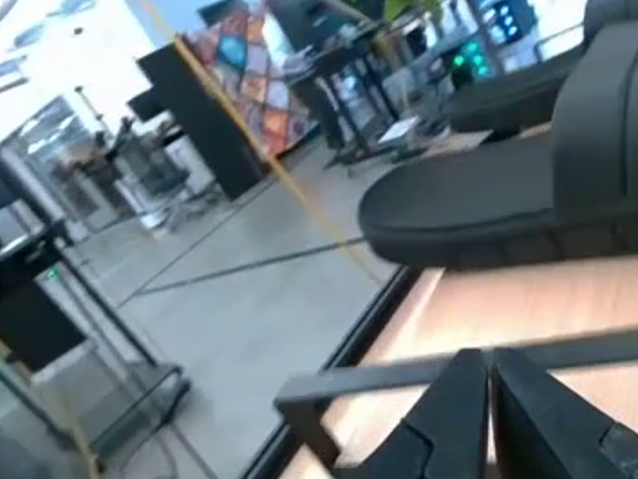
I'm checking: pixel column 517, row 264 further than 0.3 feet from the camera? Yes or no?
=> yes
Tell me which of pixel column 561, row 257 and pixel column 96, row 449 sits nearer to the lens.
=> pixel column 561, row 257
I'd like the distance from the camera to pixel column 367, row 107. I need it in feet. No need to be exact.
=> 17 feet
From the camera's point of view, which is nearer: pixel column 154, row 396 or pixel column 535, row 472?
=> pixel column 535, row 472
